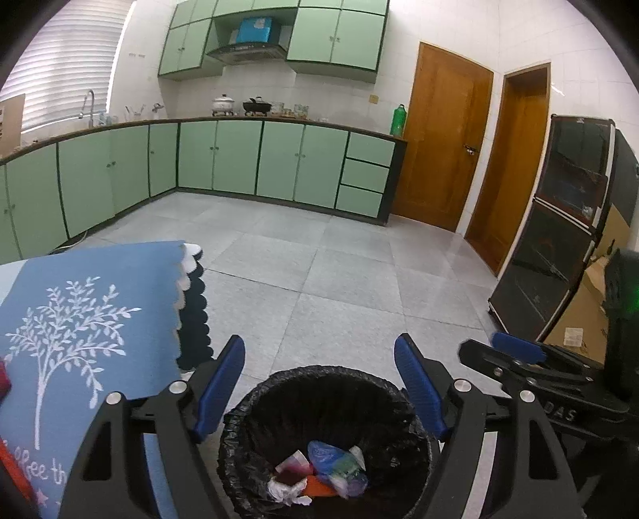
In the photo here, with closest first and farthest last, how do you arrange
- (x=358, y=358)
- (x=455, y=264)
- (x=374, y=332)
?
1. (x=358, y=358)
2. (x=374, y=332)
3. (x=455, y=264)

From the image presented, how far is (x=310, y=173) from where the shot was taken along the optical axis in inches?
74.86

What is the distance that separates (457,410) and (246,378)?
73.1cm

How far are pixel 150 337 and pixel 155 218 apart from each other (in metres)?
1.81

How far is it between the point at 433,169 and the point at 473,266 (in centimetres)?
109.9

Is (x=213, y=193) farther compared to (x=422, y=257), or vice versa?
(x=213, y=193)

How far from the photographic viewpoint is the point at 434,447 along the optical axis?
11.60 inches

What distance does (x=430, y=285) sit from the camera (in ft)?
4.39

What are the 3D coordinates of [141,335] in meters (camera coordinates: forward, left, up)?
(0.170, 0.157, -0.056)

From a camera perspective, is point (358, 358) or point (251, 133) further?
point (251, 133)

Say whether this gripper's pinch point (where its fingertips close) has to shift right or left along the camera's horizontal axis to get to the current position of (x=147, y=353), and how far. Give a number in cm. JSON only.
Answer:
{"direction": "left", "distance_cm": 14.3}

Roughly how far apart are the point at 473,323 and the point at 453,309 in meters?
0.14

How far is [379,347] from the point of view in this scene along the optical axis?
0.88 meters

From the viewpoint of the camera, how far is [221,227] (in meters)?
1.55

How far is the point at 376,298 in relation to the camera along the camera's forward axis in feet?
3.75

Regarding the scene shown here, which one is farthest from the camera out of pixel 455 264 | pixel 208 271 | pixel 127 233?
pixel 455 264

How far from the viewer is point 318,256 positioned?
141.0 cm

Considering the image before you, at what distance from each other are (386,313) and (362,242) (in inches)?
28.57

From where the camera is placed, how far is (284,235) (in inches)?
61.88

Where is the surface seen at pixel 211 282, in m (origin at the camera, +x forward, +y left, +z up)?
(1.048, 0.494, -0.045)

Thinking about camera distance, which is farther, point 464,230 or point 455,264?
point 464,230

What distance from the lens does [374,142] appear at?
5.550 ft

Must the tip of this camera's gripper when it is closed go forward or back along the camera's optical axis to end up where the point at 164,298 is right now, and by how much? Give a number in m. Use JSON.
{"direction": "forward", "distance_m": 0.094}

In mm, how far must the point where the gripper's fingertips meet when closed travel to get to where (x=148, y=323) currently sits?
169

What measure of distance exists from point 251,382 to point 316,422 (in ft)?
0.98

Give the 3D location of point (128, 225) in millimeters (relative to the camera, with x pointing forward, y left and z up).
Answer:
(1382, 1406, 346)

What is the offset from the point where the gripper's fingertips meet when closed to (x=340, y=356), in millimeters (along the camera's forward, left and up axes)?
(691, -74, -260)
